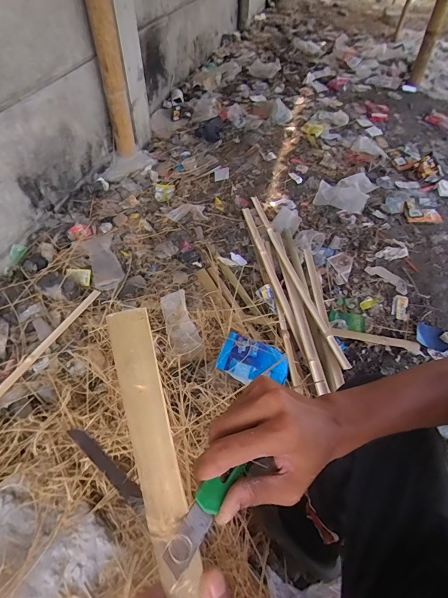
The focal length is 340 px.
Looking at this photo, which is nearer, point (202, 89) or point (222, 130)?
point (222, 130)

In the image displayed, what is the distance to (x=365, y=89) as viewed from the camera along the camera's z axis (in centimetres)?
203.8

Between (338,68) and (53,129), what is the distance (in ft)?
6.121

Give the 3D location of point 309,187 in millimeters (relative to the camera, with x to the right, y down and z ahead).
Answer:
(382, -495, 1499)

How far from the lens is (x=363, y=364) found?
1.019m

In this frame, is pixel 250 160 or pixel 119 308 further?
pixel 250 160

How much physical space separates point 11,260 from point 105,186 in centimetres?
53.1

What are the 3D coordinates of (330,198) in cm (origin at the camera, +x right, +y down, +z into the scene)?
(45.5, -42.5, 143.4)

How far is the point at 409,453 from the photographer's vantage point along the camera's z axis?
40.3cm

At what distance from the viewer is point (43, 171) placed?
1256mm

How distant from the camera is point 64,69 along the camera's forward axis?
124.3cm

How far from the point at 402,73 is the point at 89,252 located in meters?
2.258

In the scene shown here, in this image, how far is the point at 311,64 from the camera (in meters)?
2.341

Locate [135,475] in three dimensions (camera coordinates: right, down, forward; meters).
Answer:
(-0.192, 0.383, 0.733)

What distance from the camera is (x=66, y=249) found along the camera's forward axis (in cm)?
126.2

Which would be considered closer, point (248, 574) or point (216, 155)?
point (248, 574)

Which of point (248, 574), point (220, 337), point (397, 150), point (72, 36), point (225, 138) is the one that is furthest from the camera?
point (225, 138)

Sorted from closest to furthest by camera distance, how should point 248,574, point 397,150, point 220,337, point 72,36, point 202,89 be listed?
1. point 248,574
2. point 220,337
3. point 72,36
4. point 397,150
5. point 202,89

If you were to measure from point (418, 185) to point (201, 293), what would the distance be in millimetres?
1121

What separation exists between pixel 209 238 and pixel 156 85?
3.642ft

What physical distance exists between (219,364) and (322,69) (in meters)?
2.218

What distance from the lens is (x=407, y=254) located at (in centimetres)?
123.3

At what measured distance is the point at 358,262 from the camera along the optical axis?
125.8 centimetres
